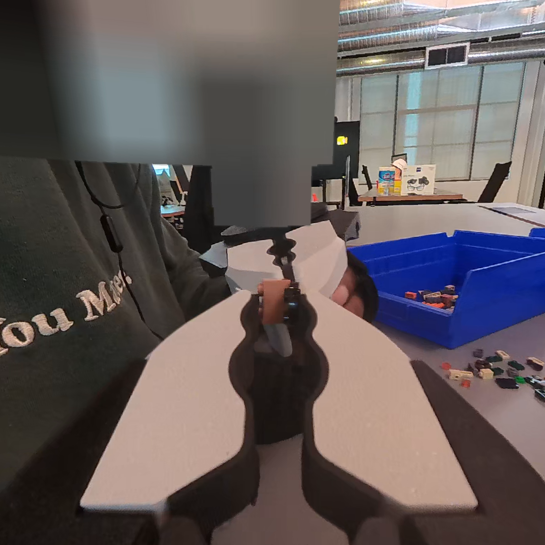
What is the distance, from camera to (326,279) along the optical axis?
0.161 m

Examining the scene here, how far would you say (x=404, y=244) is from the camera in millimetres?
666

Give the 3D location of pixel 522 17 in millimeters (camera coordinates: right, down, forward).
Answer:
(3273, -3229, 5408)

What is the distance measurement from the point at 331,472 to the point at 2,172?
7.95 inches

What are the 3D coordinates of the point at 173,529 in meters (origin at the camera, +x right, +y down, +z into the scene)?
(-0.015, 0.040, 0.054)

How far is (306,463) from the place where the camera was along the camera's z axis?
7.0cm

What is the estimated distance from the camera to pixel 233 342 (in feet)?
0.326

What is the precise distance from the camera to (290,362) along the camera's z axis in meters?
0.372

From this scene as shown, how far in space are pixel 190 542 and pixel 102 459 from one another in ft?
0.080

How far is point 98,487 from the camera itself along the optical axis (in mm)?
62

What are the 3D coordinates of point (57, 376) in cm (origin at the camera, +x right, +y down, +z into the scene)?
(-10.3, 5.2, 18.0)

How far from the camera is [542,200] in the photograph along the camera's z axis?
13.932 ft

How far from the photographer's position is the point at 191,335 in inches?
4.02

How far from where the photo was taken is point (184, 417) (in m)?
0.076
